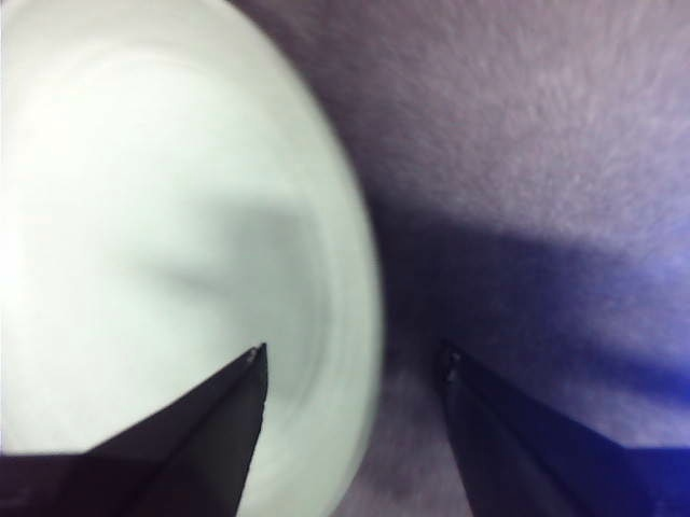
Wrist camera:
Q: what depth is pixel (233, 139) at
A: 6.0 in
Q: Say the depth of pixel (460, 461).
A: 4.5 in
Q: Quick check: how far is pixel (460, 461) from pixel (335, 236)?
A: 2.6 in
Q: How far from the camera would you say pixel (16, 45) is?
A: 7.1 in
